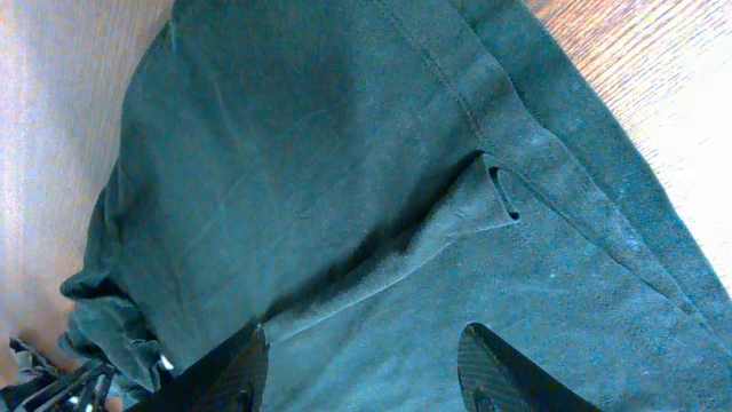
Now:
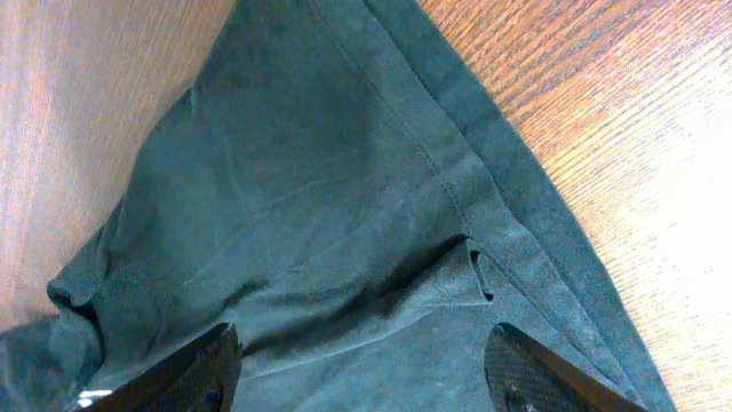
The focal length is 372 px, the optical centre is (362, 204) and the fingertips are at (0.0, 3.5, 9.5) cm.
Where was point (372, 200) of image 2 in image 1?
[377, 126]
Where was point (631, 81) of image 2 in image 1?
out of view
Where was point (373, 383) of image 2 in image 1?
[399, 332]
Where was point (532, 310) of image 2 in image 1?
[564, 226]
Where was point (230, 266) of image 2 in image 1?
[235, 218]
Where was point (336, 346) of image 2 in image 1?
[356, 294]
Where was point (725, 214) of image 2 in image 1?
out of view
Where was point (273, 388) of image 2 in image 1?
[300, 351]
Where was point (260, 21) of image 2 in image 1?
out of view
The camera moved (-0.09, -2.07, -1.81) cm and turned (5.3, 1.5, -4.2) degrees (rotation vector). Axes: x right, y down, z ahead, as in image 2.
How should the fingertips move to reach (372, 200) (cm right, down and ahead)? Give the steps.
In image 1: (377, 126)
Lens distortion: small
With the camera's turn undone = (377, 126) rotated by (-5.3, -1.5, 4.2) degrees = (371, 162)
Parallax in y = 162 − 200 = -38 px
Pixels from centre = 162 − 204 = -42 px
Depth = (focal length × move down − pixels from centre × move ahead) / parallax = (372 × (-2.07) − (-42) × (-1.81)) / (-38) = (-770.04 − 76.02) / (-38) = -846.06 / (-38) = 22.3 cm
Right of the camera = (x − centre x) × depth / focal length = (372 − 362) × 22.3 / 372 = 0.6 cm
Down from the camera = (y − centre y) × depth / focal length = (200 − 204) × 22.3 / 372 = -0.2 cm
Offset = (right, down, depth) − fingertips = (0.6, -0.2, 22.3) − (0.0, 3.5, 9.5) = (0.6, -3.7, 12.8) cm
Would closing now pinch that exact spot? no
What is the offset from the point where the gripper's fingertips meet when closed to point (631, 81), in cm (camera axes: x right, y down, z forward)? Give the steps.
In image 1: out of view, so can't triangulate
Depth by eye ≈ 14.8 cm
Right of the camera = (x − centre x) × depth / focal length = (631 − 362) × 14.8 / 372 = 10.7 cm
Down from the camera = (y − centre y) × depth / focal length = (81 − 204) × 14.8 / 372 = -4.9 cm
Offset = (right, down, depth) − fingertips = (10.7, -4.9, 14.8) − (0.0, 3.5, 9.5) = (10.7, -8.4, 5.3) cm
Would closing now pinch that exact spot? no
